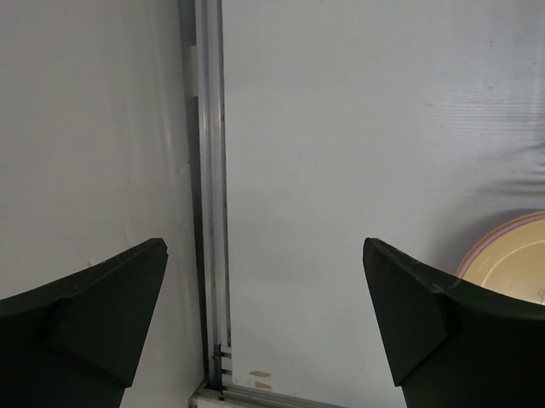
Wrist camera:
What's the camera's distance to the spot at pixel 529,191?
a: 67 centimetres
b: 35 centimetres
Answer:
b
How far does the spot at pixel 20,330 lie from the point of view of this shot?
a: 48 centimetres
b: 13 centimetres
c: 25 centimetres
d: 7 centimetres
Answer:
d
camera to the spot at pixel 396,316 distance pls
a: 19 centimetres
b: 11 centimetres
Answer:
b
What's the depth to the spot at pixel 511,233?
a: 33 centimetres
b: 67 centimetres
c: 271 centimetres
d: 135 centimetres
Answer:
a
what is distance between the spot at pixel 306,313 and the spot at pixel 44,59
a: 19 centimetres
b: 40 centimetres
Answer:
b
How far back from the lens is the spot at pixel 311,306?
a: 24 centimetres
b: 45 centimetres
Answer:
b
